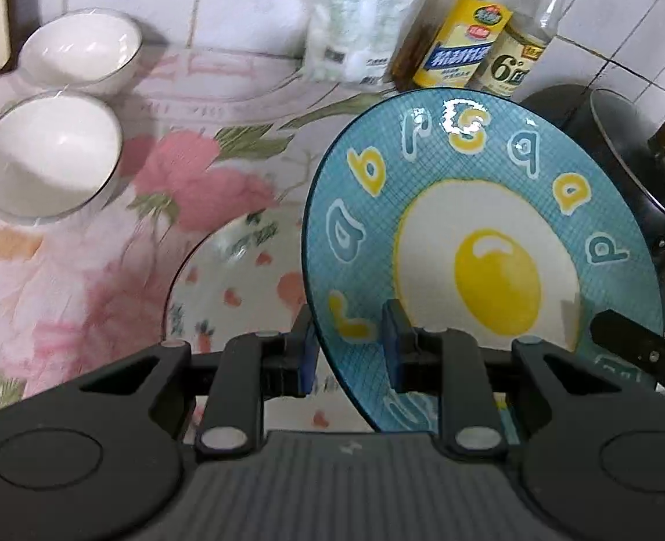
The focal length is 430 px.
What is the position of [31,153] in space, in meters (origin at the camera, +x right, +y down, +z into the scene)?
(-0.246, -0.085, 0.280)

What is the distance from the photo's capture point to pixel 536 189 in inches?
8.48

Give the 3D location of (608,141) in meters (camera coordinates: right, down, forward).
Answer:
(0.342, -0.149, 0.439)

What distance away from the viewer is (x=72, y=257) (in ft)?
0.948

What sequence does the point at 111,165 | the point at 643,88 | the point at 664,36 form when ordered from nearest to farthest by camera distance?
the point at 111,165, the point at 664,36, the point at 643,88

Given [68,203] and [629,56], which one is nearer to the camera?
[68,203]

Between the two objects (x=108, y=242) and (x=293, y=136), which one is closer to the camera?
(x=108, y=242)

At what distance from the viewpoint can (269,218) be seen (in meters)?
0.313

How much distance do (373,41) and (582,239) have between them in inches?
12.86

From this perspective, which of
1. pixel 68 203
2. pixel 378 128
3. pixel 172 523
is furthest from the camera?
pixel 68 203

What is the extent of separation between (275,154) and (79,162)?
0.594 feet

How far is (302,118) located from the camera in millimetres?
426

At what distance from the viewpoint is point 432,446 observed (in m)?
0.063

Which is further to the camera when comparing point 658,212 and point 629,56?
point 629,56

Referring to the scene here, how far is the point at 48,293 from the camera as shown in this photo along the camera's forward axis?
0.890ft

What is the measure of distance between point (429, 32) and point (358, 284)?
394mm

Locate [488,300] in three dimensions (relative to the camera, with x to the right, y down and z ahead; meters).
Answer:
(0.070, 0.015, 0.188)

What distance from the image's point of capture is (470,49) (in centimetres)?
42.6

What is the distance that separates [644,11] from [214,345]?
711 millimetres

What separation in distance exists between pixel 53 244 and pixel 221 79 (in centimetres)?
24.6

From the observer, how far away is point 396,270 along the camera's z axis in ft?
0.597

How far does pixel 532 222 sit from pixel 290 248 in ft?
0.586

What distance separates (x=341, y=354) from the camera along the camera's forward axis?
0.469ft
